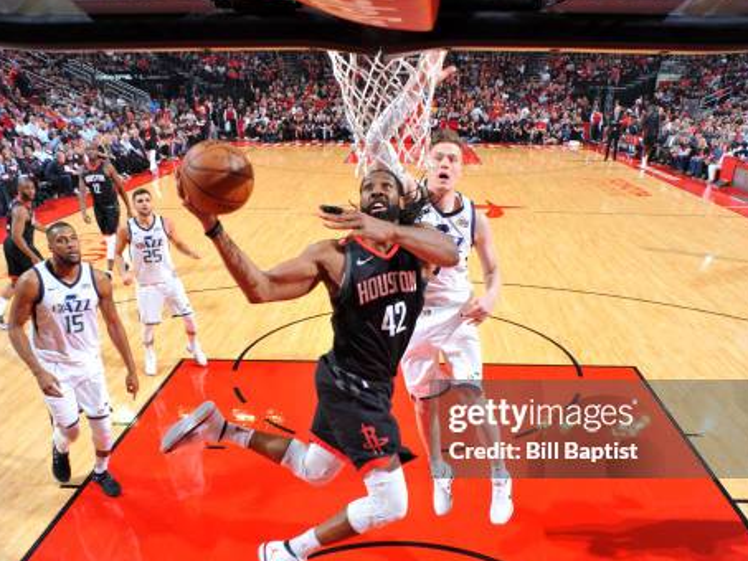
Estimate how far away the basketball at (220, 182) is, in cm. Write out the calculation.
Endpoints: (178, 176), (254, 176)
Real size ≈ 30.7 cm
Size in pixels = 254 − 178 = 76 px
Focal length ≈ 640 px
Depth = focal length × real size / size in pixels = 640 × 30.7 / 76 = 258.5 cm
